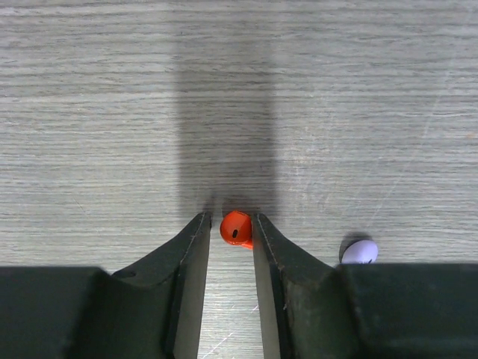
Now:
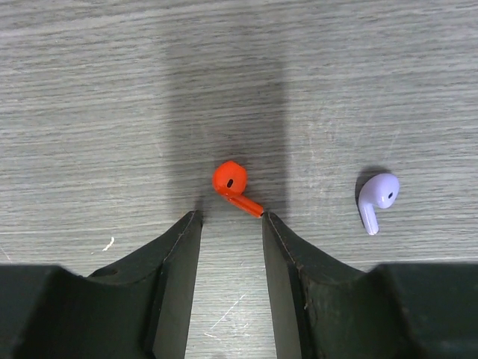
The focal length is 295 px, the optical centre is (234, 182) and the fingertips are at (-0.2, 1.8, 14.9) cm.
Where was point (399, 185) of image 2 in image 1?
[378, 249]
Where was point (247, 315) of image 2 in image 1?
[234, 350]
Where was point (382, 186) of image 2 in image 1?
[364, 252]
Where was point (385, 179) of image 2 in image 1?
[366, 245]
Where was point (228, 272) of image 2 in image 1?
[219, 313]
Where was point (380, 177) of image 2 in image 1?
[362, 243]
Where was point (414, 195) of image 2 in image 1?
[390, 257]
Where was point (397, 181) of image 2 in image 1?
[376, 247]
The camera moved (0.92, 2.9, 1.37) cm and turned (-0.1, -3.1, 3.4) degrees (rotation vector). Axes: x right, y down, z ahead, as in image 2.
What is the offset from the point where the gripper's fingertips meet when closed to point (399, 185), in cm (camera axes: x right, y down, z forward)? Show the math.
In image 1: (378, 249)
Lens distortion: small
With the camera's turn undone = (378, 249) rotated by (0.1, 3.1, -3.4) degrees = (402, 241)
Disparity in y = 241 - 185 = 56 px
Pixels from centre = 241 - 182 = 59 px
Depth = (focal length * move down - pixels from centre * move ahead) / disparity = (295 * 2.9 - 59 * 1.37) / 56 = (855.5 - 80.83) / 56 = 774.67 / 56 = 13.8 cm
Right of the camera = (x - centre x) * depth / focal length = (399 - 234) * 13.8 / 295 = 7.7 cm
Down from the camera = (y - centre y) * depth / focal length = (185 - 182) * 13.8 / 295 = 0.1 cm
Offset = (right, down, depth) - fingertips = (7.7, 0.1, 13.8) - (-0.2, 1.8, 14.9) = (7.9, -1.7, -1.1) cm
Between the fingers? no
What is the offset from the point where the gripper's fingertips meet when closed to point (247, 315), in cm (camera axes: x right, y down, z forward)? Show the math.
In image 1: (234, 350)
Lens distortion: small
With the camera's turn undone = (234, 350) rotated by (0.1, 3.1, -3.4) degrees = (260, 349)
Disparity in y = 349 - 315 = 34 px
Pixels from centre = 349 - 182 = 167 px
Depth = (focal length * move down - pixels from centre * move ahead) / disparity = (295 * 2.9 - 167 * 1.37) / 34 = (855.5 - 228.79) / 34 = 626.71 / 34 = 18.4 cm
Right of the camera = (x - centre x) * depth / focal length = (247 - 234) * 18.4 / 295 = 0.8 cm
Down from the camera = (y - centre y) * depth / focal length = (315 - 182) * 18.4 / 295 = 8.3 cm
Offset = (right, down, depth) - fingertips = (0.8, 8.3, 18.4) - (-0.2, 1.8, 14.9) = (1.0, 6.5, 3.5) cm
Between the fingers? no
